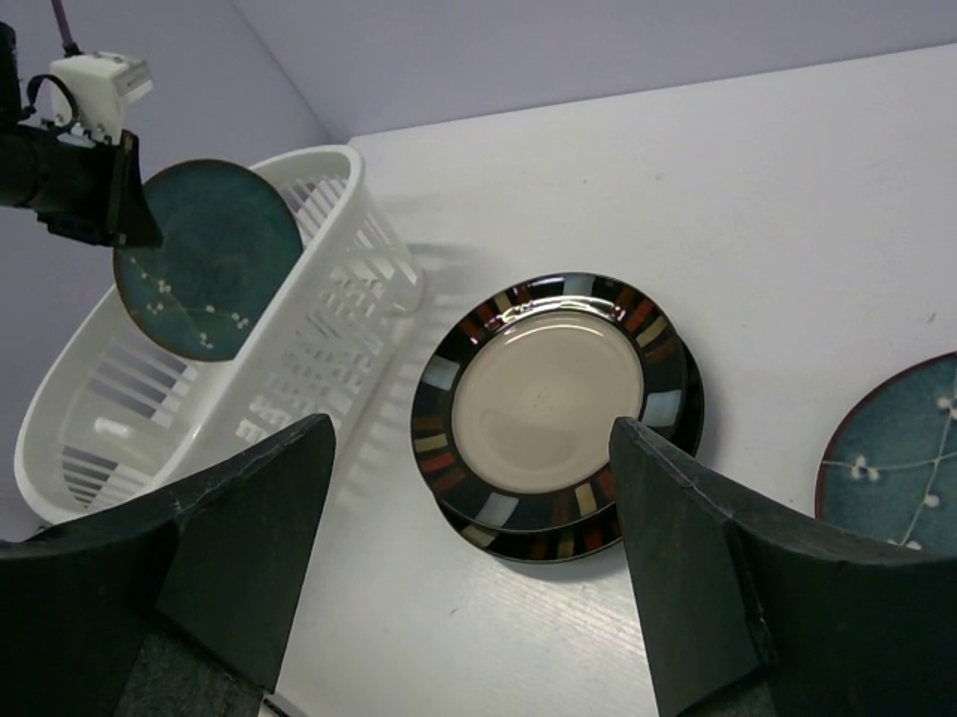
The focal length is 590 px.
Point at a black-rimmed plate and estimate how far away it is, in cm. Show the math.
Pixel: (527, 384)
Edge pixels: (449, 509), (640, 293)
Size in pixels = √((640 - 449)² + (509 - 293)²) = 288 px
Physical size ≈ 21.9 cm
Distance from the camera = focal length · physical size / size in pixels = 590 · 21.9 / 288 = 44.9 cm
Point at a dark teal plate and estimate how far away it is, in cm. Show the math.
Pixel: (198, 292)
Edge pixels: (148, 334), (252, 174)
Size in pixels = √((252 - 148)² + (334 - 174)²) = 191 px
Physical size ≈ 18.9 cm
Distance from the camera = focal length · physical size / size in pixels = 590 · 18.9 / 191 = 58.4 cm
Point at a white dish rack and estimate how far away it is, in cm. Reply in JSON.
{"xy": [127, 417], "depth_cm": 63.5}
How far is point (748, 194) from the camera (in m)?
0.512
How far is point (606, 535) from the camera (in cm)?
37.9
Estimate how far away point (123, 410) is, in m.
0.636
